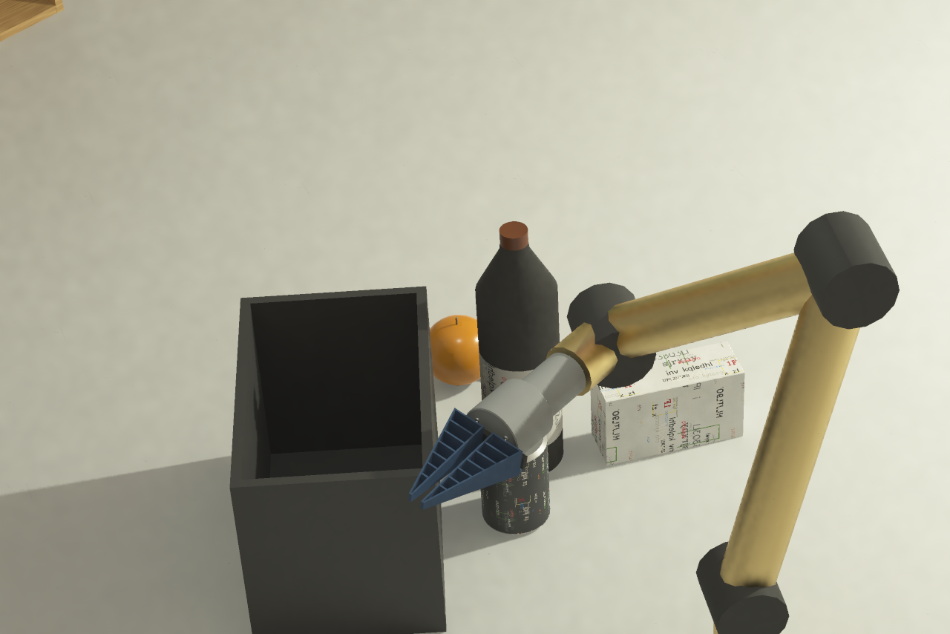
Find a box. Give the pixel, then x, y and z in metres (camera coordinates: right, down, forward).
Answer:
[672,405], at (0.216, 0.097, 2.655)

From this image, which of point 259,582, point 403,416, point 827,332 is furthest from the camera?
point 403,416

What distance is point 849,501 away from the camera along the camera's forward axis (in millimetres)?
2622

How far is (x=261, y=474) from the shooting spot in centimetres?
259.5

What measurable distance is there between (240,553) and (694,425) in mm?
558

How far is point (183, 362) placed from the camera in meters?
2.86

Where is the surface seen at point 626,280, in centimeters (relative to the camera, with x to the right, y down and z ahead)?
(18.5, -4.4, 294.2)

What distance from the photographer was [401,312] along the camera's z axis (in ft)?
8.54

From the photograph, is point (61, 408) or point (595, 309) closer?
point (595, 309)

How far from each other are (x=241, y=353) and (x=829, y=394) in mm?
666

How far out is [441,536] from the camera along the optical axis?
253.9 centimetres

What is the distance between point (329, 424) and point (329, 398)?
1.50 inches

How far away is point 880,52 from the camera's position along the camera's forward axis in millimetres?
3309

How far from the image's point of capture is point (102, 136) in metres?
3.24

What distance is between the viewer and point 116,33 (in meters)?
3.44

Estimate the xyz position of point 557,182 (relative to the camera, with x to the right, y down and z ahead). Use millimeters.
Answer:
(106, -172, 3108)

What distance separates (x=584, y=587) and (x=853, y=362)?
47.7 cm

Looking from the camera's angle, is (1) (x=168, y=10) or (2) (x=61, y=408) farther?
(1) (x=168, y=10)
